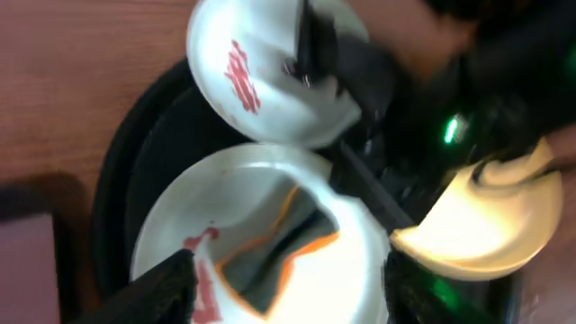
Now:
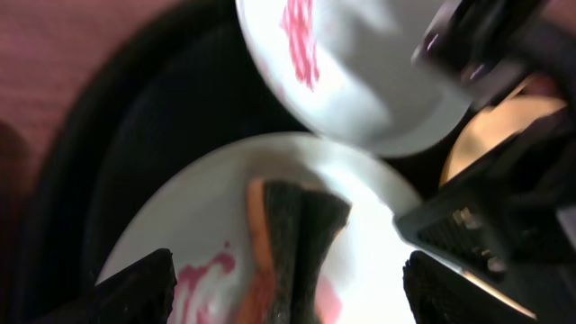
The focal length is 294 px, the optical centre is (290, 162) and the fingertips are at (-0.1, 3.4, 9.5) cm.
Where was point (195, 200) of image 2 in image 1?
[186, 196]
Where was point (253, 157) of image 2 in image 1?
[220, 163]
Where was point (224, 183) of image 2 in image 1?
[204, 183]
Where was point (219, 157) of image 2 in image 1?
[196, 167]
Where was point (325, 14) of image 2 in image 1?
[258, 61]
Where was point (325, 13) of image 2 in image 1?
[257, 61]
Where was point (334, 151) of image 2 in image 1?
[273, 151]
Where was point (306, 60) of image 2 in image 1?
[249, 95]
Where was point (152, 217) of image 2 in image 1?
[160, 209]
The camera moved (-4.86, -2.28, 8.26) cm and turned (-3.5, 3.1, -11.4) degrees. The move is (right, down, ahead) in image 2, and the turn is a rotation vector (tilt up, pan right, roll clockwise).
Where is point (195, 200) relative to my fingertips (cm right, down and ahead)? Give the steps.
In image 1: (186, 196)
Lens distortion: small
With the camera's turn undone = (186, 196) rotated by (3.5, -3.1, 11.4) degrees = (165, 155)
Shift in y = 155 − 200 = -45 px
Pixels from centre = 155 − 162 = -7 px
Depth = (focal length × move down − pixels from centre × move ahead) ÷ shift = (294 × (-2.28) − (-7) × 8.26) ÷ (-45) = (-670.32 − (-57.82)) ÷ (-45) = -612.5 ÷ (-45) = 13.6 cm
Right of the camera = (x − centre x) × depth ÷ focal length = (195 − 290) × 13.6 ÷ 294 = -4.4 cm
Down from the camera = (y − centre y) × depth ÷ focal length = (200 − 162) × 13.6 ÷ 294 = 1.8 cm
Offset = (right, down, depth) − fingertips = (-4.4, 1.8, 13.6) − (-0.1, 3.4, 9.5) = (-4.3, -1.6, 4.1) cm
If I closed now, would that point be between the fingertips? no
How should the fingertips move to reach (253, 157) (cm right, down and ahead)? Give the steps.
In image 1: (220, 163)
Lens distortion: small
With the camera's turn undone = (220, 163) rotated by (3.5, -3.1, 11.4) degrees = (206, 129)
Shift in x = 206 − 253 = -47 px
Pixels from centre = 206 − 290 = -84 px
Depth = (focal length × move right − pixels from centre × move ahead) ÷ shift = (294 × (-4.86) − (-84) × 8.26) ÷ (-47) = (-1428.84 − (-693.84)) ÷ (-47) = -735 ÷ (-47) = 15.6 cm
Right of the camera = (x − centre x) × depth ÷ focal length = (253 − 290) × 15.6 ÷ 294 = -2.0 cm
Down from the camera = (y − centre y) × depth ÷ focal length = (157 − 162) × 15.6 ÷ 294 = -0.3 cm
Offset = (right, down, depth) − fingertips = (-2.0, -0.3, 15.6) − (-0.1, 3.4, 9.5) = (-1.9, -3.7, 6.1) cm
If I closed now, would that point be between the fingertips? no
